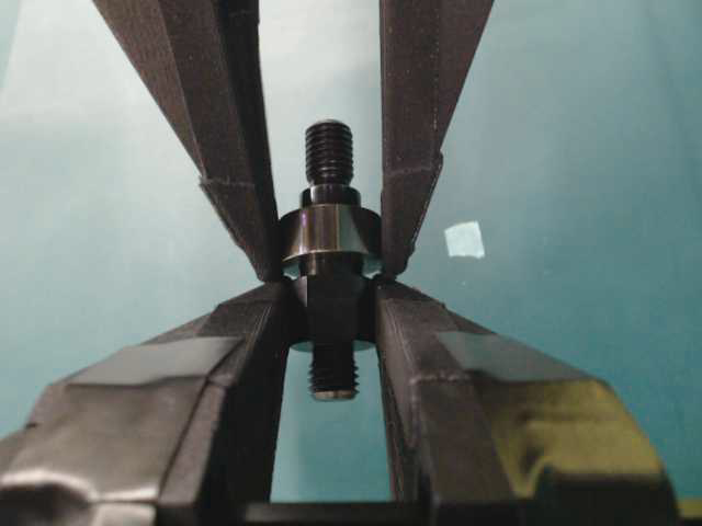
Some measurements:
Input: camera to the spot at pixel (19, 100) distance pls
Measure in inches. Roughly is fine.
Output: Approximately 10 inches.
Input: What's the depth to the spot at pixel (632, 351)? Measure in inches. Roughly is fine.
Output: Approximately 7 inches.
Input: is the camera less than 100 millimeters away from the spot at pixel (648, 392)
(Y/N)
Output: N.
